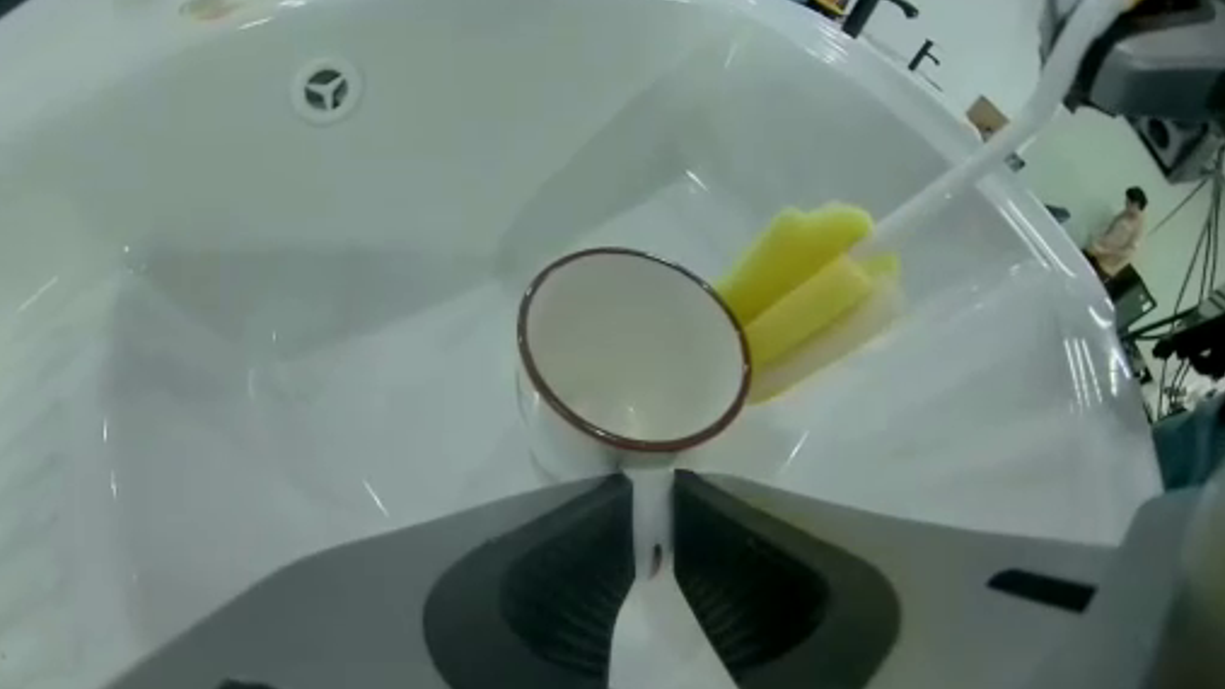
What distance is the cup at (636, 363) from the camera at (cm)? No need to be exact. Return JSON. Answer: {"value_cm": 12}
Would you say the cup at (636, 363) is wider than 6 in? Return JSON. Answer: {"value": false}
